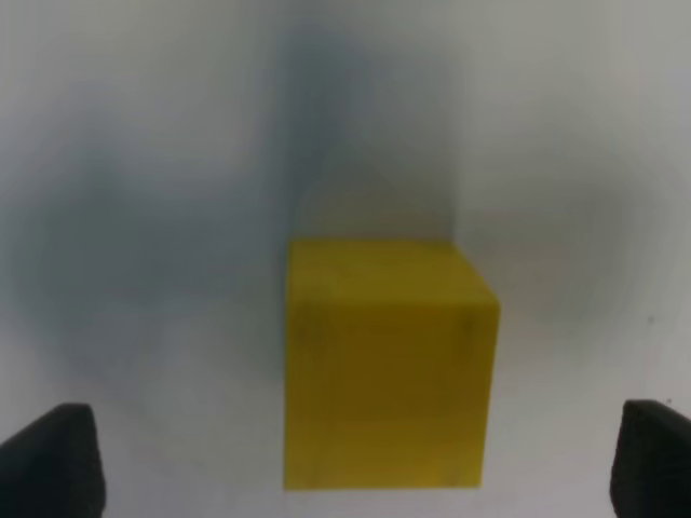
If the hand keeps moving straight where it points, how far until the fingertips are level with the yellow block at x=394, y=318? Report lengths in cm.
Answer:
1.2 cm
